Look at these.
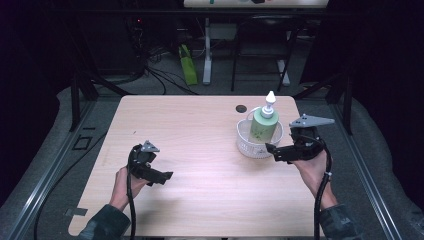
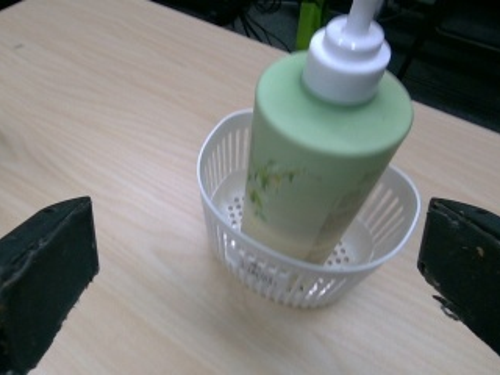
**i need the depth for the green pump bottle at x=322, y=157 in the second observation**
The green pump bottle at x=322, y=157 in the second observation sits about 6.2 in away.

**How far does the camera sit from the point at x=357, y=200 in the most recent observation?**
Looks like 7.5 in.

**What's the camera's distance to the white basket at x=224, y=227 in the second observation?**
The camera is 9.2 in from the white basket at x=224, y=227 in the second observation.

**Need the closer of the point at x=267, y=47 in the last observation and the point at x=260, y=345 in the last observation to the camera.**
The point at x=260, y=345 in the last observation sits closer.

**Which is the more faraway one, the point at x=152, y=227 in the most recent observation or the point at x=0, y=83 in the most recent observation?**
The point at x=0, y=83 in the most recent observation, it's more distant.

